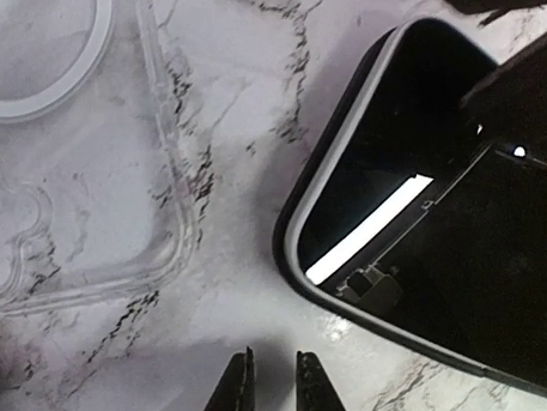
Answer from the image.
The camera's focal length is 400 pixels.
I need to know whether the case near <50, 197> is less than 4 centimetres from the hand's fingertips.

nope

What's the sideways correction so the jaws line up with the phone near <492, 254>? Measure in centimeters. A rough figure will do. Reply in plain English.

Looks like 6 centimetres right.

distance from camera to the phone near <492, 254>? Measure in centimeters. A rough figure will do. Reply in plain English.

Close to 9 centimetres.

